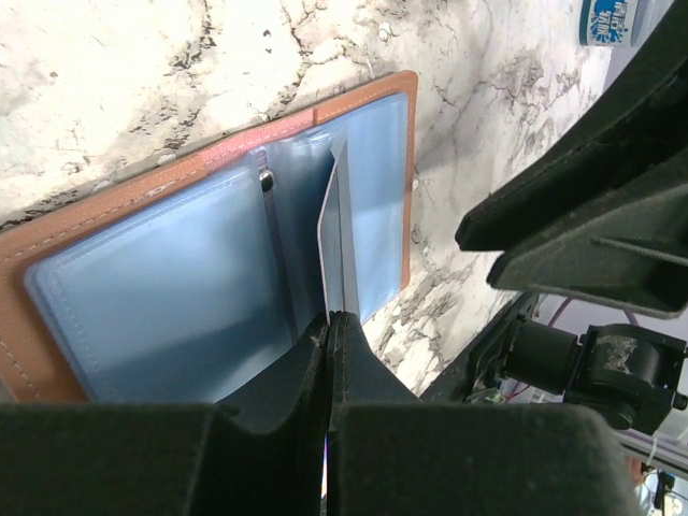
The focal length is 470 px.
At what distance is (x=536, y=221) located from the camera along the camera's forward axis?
176 mm

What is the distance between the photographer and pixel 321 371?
0.098 meters

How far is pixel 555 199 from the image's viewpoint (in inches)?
6.81

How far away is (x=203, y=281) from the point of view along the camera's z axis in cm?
12.1

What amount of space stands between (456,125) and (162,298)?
0.187m

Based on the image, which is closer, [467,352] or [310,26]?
[310,26]

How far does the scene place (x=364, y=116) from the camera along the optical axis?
163 millimetres

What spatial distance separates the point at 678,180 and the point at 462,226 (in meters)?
0.068

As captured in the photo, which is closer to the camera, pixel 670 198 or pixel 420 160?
pixel 670 198

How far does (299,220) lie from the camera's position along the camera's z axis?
149 mm

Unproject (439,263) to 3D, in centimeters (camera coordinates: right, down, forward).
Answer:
(5.7, 0.4, 27.8)

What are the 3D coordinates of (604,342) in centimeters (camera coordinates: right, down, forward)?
(23.2, 7.5, 40.5)

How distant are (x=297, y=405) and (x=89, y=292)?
0.175 ft

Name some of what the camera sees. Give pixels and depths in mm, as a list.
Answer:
- credit card [335,242]: 163 mm

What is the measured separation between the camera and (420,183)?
0.230 metres

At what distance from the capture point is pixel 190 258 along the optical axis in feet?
0.382

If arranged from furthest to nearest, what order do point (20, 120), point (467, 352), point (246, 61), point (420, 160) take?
point (467, 352), point (420, 160), point (246, 61), point (20, 120)

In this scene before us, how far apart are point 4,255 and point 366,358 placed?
7.3cm
